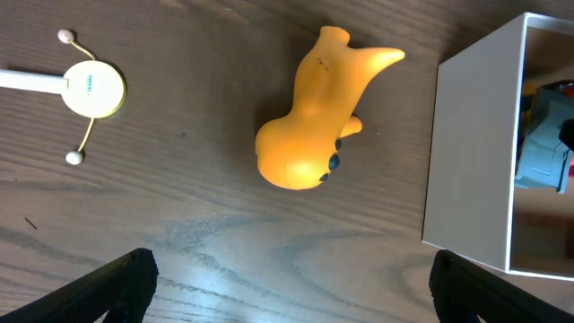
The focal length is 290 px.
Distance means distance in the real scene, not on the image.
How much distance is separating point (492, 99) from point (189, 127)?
0.256 metres

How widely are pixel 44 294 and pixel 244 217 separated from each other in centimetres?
18.1

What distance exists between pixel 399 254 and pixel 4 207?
36.1 centimetres

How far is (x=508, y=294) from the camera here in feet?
0.208

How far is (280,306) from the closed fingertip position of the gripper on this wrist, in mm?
204

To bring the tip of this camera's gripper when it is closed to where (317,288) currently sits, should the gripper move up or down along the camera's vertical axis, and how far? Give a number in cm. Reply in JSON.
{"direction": "down", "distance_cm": 8.7}

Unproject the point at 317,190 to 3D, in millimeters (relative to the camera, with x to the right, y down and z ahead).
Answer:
(28, 28, 283)

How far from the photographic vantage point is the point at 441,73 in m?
0.301

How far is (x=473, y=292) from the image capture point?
72 millimetres

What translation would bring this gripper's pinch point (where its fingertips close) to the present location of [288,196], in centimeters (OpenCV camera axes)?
(0.0, 0.0, 18.4)

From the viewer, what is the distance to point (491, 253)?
0.674ft

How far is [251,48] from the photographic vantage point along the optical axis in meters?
0.283

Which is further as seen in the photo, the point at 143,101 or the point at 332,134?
the point at 143,101

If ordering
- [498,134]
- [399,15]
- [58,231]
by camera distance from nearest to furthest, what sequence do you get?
1. [498,134]
2. [58,231]
3. [399,15]

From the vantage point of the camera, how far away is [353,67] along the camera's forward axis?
0.231m

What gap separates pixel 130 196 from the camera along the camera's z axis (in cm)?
26.1

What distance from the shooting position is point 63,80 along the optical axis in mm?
250

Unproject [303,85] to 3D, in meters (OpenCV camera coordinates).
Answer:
(0.011, -0.060, 0.232)

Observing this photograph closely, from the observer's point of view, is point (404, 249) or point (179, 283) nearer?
point (179, 283)

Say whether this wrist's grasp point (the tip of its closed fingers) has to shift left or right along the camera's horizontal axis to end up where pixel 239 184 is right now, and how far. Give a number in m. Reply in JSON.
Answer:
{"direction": "left", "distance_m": 0.046}

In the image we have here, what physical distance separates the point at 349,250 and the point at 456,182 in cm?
11.6

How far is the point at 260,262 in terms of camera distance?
272 mm

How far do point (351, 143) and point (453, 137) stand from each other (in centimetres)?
9.3

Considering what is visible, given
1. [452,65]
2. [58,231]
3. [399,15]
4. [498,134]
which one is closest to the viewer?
[498,134]

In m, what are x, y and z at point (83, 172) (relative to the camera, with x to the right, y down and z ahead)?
(-0.183, 0.010, 0.257)

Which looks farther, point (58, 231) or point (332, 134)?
point (58, 231)

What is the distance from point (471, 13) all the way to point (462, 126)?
6.01 inches
